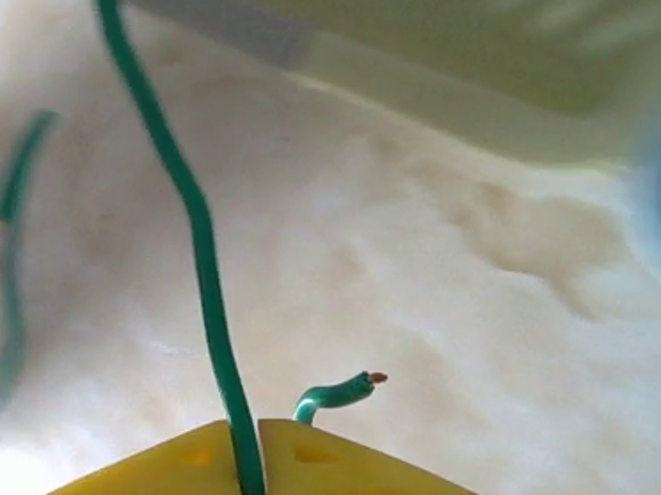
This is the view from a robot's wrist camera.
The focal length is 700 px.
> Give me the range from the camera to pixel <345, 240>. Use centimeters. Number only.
22.3
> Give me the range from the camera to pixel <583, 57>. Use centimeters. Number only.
19.8
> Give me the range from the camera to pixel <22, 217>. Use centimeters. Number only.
27.8
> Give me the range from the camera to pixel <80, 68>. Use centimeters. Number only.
27.4
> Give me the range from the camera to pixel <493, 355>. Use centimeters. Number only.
20.4
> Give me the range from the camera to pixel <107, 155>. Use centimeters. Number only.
26.3
